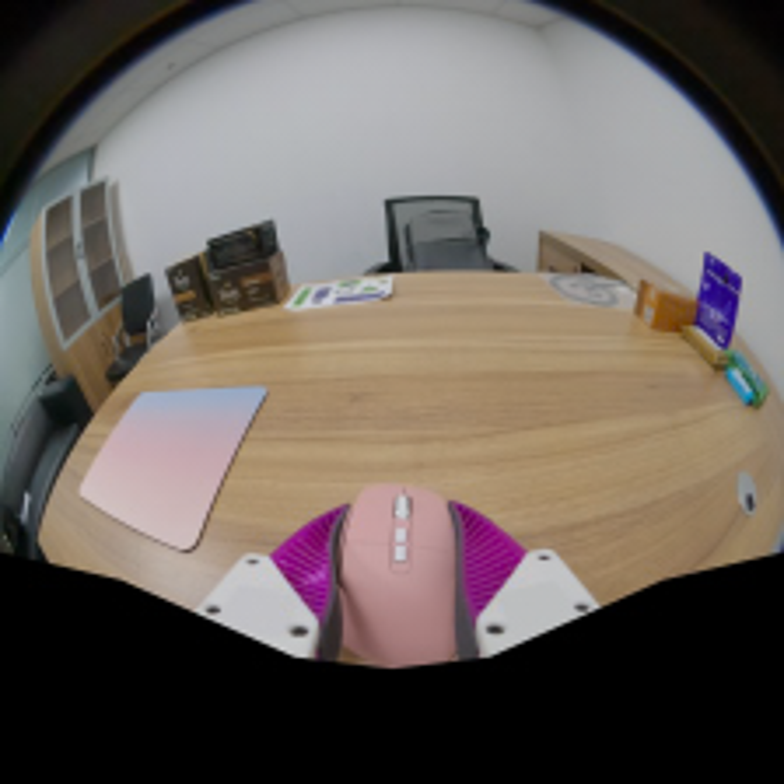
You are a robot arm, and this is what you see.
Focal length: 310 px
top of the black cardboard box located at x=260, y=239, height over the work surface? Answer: It reaches 16.5cm.
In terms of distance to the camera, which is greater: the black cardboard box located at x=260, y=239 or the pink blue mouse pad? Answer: The black cardboard box is deeper.
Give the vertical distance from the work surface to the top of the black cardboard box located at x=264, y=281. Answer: Its top is 8.6cm up.
